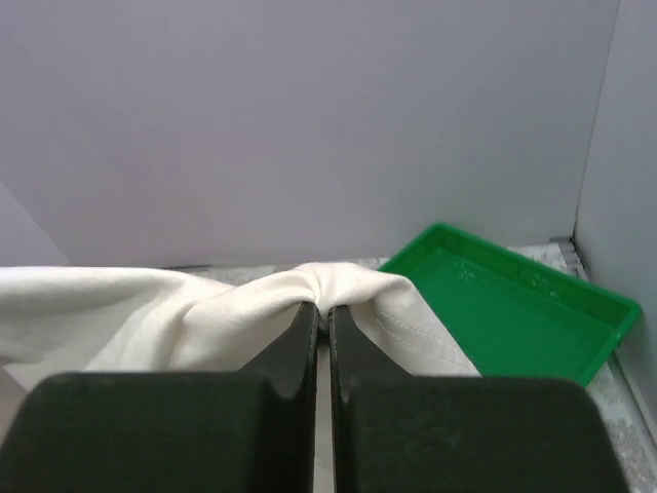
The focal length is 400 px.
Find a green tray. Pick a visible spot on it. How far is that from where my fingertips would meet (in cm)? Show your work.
Where the fingertips would meet: at (325, 303), depth ≈ 14.9 cm
Green tray: at (520, 317), depth ≈ 67.4 cm
Ahead = object depth - fingertip depth = 67.4 - 14.9 = 52.5 cm
Right of the fingertips ≈ 32.4 cm
Down from the fingertips ≈ 9.3 cm
Distance = √(ahead² + right² + down²) = √(52.5² + 32.4² + 9.3²) = 62.4 cm
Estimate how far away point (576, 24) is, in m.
0.560
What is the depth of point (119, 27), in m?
0.665
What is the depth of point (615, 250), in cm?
61.9
